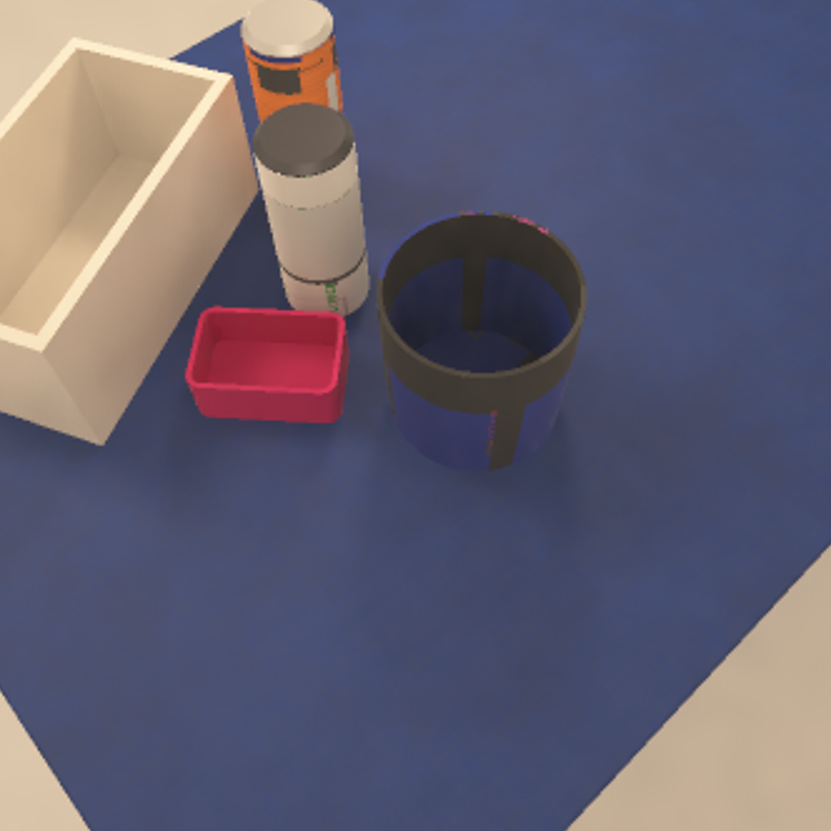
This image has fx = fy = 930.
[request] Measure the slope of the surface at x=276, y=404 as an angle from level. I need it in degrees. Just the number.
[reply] 89
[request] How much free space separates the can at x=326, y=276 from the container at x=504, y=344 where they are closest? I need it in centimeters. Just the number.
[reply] 4
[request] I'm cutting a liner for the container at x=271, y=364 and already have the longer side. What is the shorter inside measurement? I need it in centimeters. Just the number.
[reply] 5
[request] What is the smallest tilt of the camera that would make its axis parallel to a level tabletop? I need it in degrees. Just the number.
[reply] 60
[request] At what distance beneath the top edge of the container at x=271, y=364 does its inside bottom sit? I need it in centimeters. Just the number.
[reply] 3
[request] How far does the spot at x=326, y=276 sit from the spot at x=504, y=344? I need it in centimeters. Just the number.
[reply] 12
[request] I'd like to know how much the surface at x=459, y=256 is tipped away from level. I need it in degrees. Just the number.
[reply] 89
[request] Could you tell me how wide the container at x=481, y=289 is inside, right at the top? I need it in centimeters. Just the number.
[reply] 10
